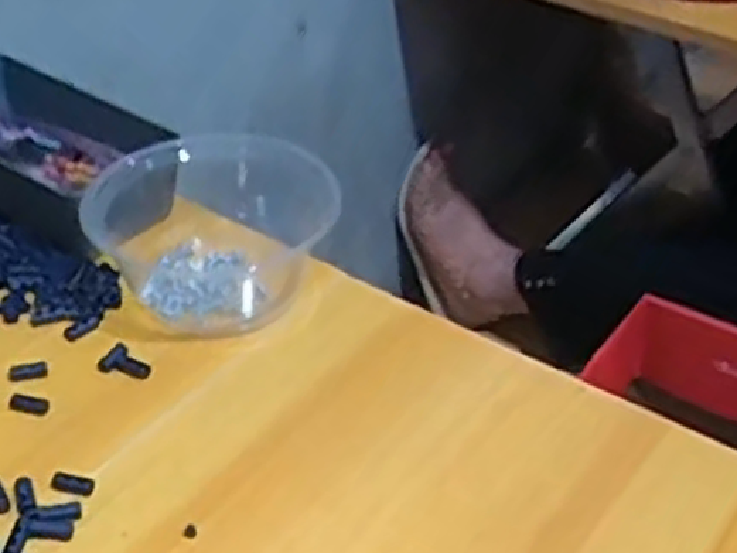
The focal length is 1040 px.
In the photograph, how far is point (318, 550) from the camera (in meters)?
0.45

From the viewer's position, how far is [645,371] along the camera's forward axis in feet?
3.64

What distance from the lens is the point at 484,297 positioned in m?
1.33

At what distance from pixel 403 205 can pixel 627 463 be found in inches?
33.27

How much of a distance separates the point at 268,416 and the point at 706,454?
0.701 feet

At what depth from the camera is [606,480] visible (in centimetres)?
48.6

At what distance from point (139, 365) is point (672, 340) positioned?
68.8 cm

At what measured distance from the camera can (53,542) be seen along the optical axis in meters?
0.44

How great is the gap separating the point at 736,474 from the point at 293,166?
291mm

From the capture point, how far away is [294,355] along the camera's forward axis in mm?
545

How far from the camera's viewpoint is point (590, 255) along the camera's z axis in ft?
3.93

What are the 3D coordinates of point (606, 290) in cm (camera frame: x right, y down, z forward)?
(27.8, 1.9, 122.3)

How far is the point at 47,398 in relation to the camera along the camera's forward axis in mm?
515

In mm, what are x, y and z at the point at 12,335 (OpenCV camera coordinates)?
(-191, 33, 554)

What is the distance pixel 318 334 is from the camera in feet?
1.84

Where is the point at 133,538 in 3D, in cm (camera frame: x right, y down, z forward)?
(-10.4, 11.6, 45.0)
